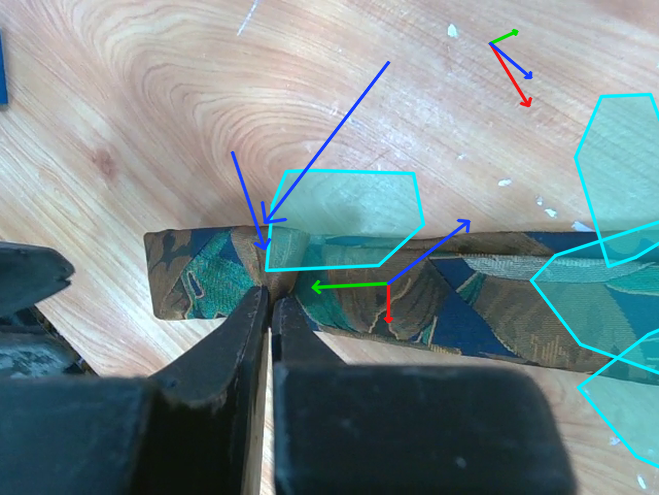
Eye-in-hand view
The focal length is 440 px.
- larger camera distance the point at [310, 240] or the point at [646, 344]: point at [310, 240]
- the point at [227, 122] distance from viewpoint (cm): 17
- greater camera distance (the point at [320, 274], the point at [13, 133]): point at [13, 133]
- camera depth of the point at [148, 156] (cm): 19
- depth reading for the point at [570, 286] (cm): 13
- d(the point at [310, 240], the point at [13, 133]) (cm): 19
